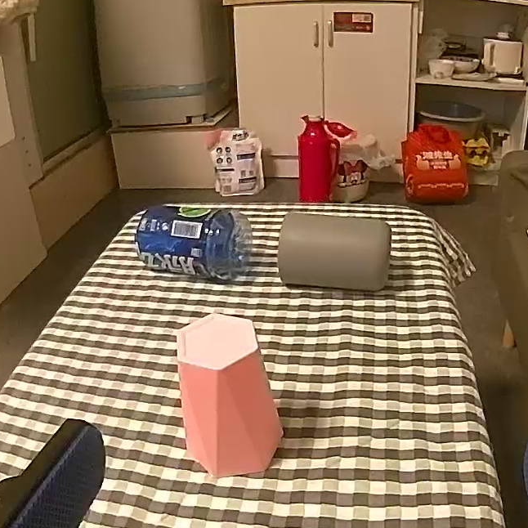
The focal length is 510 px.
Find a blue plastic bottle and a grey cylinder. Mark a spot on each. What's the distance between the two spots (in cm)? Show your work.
Blue plastic bottle: pixel (202, 242), depth ≈ 48.2 cm
Grey cylinder: pixel (319, 249), depth ≈ 46.7 cm
Difference across the image ≈ 11.5 cm
Depth difference = 48.2 - 46.7 = 1.5 cm
Straight-line distance = √(difference across the image² + depth difference²) = √(11.5² + 1.5²) = 11.6 cm
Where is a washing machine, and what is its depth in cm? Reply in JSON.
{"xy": [161, 16], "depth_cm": 167.4}
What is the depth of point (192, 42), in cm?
173.4
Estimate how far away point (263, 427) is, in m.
0.31
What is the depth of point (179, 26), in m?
1.69
